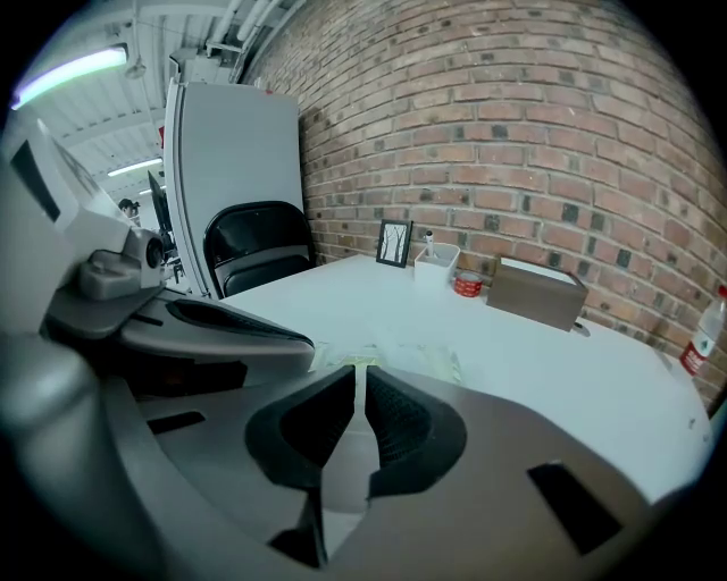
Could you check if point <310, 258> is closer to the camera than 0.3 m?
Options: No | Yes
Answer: No
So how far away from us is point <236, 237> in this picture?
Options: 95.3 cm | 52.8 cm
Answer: 52.8 cm
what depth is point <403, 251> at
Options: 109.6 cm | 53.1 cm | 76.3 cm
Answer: 53.1 cm
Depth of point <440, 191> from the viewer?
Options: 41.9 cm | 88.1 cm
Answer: 41.9 cm
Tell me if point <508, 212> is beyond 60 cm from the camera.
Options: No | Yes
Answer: No
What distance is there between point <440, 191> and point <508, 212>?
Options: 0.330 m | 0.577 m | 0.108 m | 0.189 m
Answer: 0.189 m
